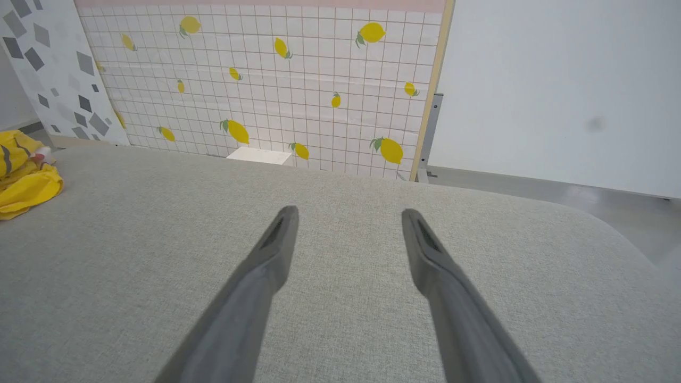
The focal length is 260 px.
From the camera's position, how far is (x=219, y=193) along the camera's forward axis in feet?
1.223

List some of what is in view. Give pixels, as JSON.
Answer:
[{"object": "garment", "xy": [24, 177]}]

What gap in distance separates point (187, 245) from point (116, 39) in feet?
3.493

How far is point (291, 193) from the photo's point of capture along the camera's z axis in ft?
1.255

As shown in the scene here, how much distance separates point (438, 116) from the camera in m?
0.987

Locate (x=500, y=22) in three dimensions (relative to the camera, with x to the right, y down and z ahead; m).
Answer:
(0.498, -0.528, 0.798)

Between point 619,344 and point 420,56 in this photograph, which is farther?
point 420,56

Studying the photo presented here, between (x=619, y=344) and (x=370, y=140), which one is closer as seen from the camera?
(x=619, y=344)

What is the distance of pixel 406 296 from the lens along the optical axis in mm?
244

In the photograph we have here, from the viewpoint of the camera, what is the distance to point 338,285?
0.825 feet

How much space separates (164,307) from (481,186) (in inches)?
45.25

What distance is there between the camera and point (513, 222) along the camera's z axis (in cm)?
36.7

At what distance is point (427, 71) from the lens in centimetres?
75.7

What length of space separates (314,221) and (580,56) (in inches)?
40.69

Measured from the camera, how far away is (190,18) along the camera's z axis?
812 millimetres

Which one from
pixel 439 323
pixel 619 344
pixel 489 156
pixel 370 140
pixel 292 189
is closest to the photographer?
pixel 439 323

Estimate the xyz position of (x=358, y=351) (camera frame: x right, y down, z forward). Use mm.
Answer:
(14, 125, 203)

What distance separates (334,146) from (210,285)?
751 mm
